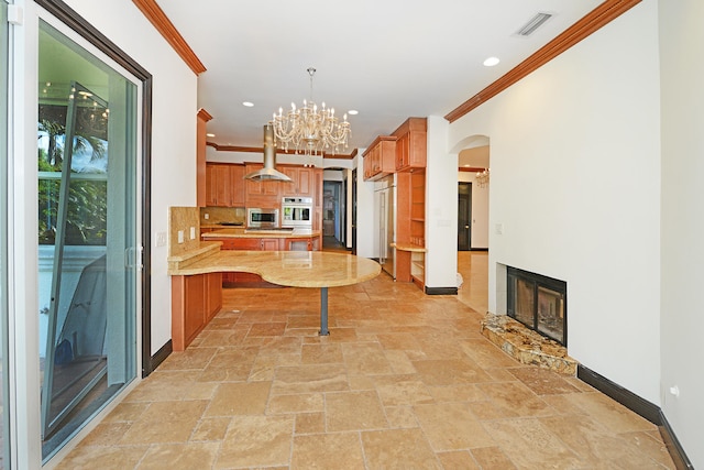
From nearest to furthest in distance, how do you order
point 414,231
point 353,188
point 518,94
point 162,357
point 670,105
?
point 670,105, point 162,357, point 518,94, point 414,231, point 353,188

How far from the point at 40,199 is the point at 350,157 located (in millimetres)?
7277

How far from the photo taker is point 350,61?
309cm

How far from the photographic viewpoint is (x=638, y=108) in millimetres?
1996

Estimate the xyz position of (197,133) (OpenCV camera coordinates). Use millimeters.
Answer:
(-1841, -1205, 3625)

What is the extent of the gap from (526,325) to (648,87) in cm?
230

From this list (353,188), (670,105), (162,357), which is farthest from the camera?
(353,188)

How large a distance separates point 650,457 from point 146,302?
3.26 m

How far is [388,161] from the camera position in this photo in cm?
569

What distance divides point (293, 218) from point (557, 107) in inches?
231

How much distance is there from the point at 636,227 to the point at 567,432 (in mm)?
1369

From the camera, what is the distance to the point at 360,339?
309 cm

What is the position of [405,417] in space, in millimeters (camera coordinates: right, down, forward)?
(329, 1125, 1875)

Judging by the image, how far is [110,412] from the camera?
6.25ft

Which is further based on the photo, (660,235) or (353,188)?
(353,188)

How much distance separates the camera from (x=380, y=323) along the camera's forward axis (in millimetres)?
3582

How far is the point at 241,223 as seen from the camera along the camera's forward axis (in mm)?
7766

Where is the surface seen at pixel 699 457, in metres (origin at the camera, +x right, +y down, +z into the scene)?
(1.56, 1.00, 1.36)

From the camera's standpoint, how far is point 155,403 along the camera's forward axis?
2.00m

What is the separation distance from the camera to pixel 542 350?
103 inches

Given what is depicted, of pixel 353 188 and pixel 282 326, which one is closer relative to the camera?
pixel 282 326

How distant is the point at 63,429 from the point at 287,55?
10.7ft

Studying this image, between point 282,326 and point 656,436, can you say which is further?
point 282,326
